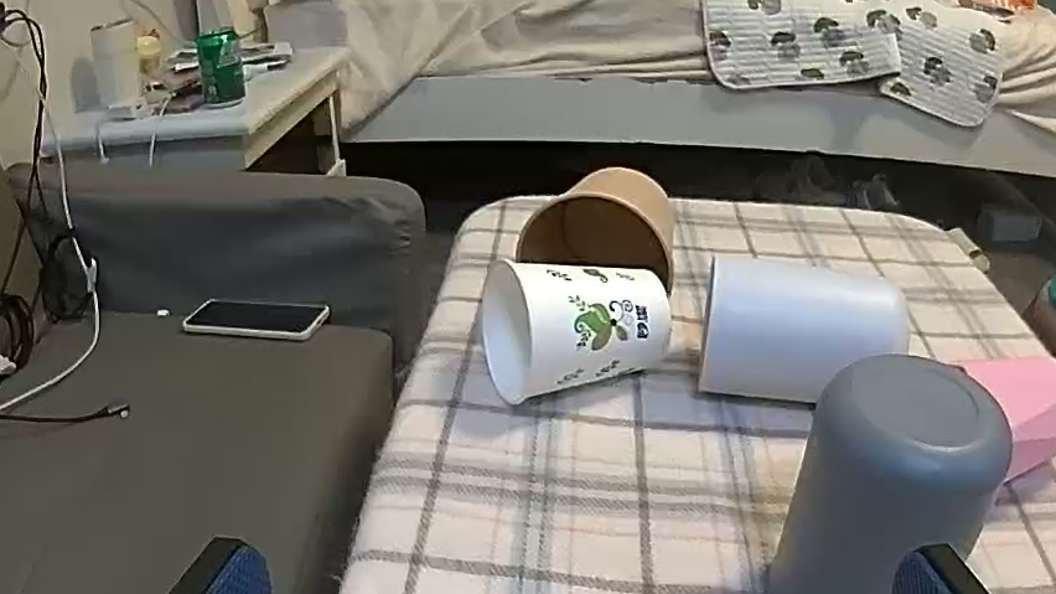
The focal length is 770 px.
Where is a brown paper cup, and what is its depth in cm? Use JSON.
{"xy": [616, 218], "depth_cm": 42.4}
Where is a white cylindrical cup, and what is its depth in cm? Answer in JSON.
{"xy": [781, 325], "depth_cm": 35.6}
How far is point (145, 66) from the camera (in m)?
1.10
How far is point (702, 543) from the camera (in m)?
0.31
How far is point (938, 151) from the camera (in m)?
1.50
